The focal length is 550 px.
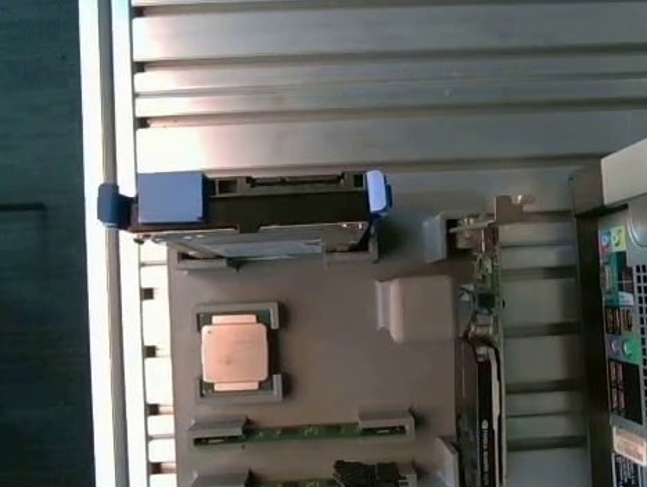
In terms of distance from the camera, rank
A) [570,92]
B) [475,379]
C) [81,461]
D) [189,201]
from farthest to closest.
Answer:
[81,461] > [570,92] > [475,379] > [189,201]

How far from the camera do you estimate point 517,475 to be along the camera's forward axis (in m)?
0.37

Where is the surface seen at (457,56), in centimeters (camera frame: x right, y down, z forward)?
(9.7, -13.5, 39.8)

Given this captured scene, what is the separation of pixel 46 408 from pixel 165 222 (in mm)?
1166

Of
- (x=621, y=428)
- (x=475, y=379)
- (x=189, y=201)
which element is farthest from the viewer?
(x=621, y=428)

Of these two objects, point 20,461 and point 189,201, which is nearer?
point 189,201

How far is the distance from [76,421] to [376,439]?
1.05 m

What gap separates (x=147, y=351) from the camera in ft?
1.25

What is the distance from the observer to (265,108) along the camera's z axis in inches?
15.51

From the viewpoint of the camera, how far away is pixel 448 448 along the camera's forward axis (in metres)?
0.34

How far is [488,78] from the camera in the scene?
396 millimetres

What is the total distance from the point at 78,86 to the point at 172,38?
1.00m

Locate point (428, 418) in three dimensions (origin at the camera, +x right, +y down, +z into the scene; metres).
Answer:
(0.071, 0.119, 0.363)

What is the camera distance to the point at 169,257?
0.38 m

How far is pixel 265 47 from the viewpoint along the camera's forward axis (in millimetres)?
397

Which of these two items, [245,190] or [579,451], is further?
[579,451]

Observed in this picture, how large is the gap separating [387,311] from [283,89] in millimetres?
177

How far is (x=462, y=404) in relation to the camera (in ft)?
1.06

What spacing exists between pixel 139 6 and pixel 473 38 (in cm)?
24.1

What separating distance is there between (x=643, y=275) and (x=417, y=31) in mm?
226

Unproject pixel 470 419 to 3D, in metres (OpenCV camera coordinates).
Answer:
(0.085, 0.102, 0.307)

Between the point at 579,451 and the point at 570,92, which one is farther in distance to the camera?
the point at 570,92

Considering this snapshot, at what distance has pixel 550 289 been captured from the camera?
1.251 feet
